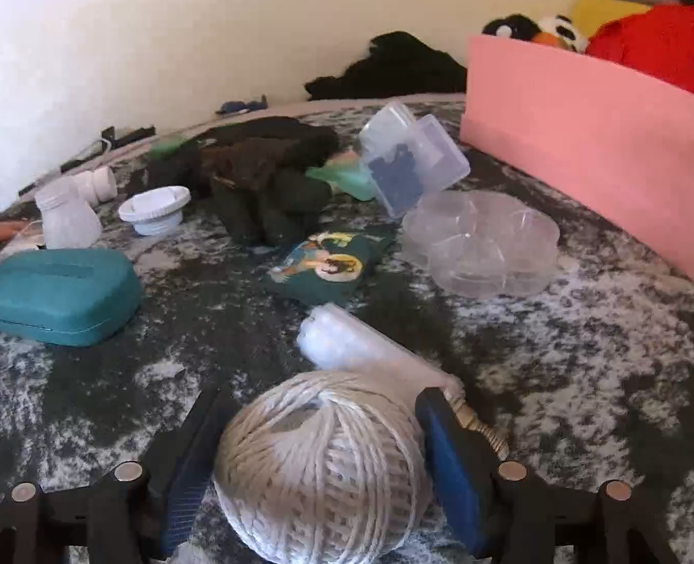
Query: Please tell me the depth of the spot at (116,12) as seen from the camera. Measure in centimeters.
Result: 50.0 centimeters
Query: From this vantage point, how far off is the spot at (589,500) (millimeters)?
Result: 64 millimeters
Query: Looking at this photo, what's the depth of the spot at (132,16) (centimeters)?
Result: 51.8 centimeters
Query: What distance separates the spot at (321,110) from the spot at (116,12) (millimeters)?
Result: 489 millimeters
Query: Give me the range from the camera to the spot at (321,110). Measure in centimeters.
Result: 53.6 centimeters
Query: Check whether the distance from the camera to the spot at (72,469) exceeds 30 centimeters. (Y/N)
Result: N
